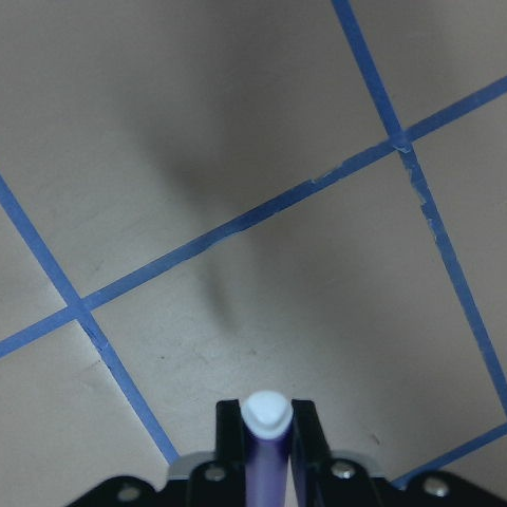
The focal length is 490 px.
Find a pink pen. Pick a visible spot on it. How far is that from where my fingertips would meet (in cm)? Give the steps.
Where the fingertips would meet: pixel (264, 431), depth ≈ 16.0 cm
Pink pen: pixel (267, 411), depth ≈ 14.8 cm
Ahead = object depth − fingertip depth = 14.8 − 16.0 = -1.2 cm
Right of the fingertips ≈ 0.0 cm
Down from the fingertips ≈ -1.0 cm
Straight-line distance = √(ahead² + right² + down²) = √((-1.2)² + 0.0² + (-1.0)²) = 1.6 cm
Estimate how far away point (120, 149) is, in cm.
30.8
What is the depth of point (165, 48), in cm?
29.7
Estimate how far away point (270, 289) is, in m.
0.336
